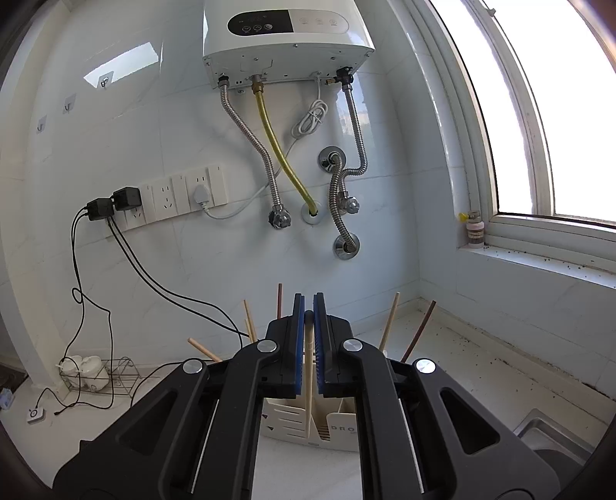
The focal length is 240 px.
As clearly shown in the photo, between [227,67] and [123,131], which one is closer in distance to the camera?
[227,67]

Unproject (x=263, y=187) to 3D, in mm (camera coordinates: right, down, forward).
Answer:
(-91, -117, 485)

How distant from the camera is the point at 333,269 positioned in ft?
1.860

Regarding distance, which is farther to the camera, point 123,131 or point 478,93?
point 123,131

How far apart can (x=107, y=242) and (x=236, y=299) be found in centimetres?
36.6

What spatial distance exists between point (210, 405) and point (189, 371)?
0.58 inches

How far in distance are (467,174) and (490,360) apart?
1.382 feet

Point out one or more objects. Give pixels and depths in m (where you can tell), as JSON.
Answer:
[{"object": "holder", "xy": [339, 427], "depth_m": 0.242}, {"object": "pale chopstick", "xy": [308, 381]}]

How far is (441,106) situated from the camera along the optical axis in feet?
1.358

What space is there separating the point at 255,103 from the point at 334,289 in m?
0.485

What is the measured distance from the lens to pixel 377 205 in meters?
0.568

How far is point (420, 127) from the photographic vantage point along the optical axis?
48.0 centimetres

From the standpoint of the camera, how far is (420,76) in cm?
40.7

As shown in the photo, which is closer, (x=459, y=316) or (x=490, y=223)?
(x=490, y=223)

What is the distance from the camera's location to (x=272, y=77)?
431mm

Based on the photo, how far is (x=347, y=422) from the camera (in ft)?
0.770

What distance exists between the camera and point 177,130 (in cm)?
43.6

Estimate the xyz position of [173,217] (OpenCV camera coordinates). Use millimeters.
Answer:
(-293, -56, 465)
